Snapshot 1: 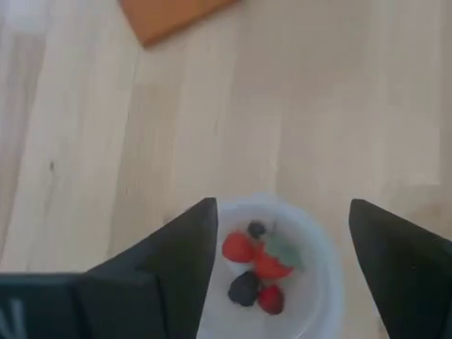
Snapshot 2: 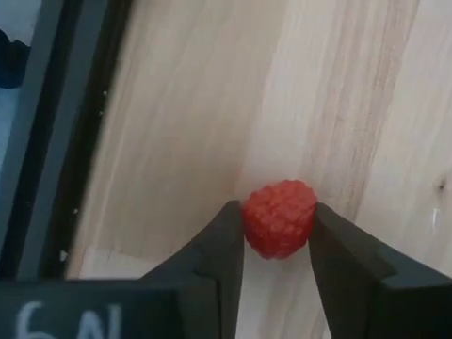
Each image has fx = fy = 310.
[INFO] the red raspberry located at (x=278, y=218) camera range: 9.2 cm
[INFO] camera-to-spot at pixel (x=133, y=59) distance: 10.7 cm
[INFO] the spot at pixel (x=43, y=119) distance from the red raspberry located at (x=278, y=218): 8.2 cm
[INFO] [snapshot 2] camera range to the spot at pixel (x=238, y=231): 8.1 cm
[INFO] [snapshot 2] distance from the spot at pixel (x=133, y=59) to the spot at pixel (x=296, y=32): 5.7 cm
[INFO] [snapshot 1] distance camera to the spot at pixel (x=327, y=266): 17.4 cm
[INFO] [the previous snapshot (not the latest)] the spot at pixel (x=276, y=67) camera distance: 27.8 cm
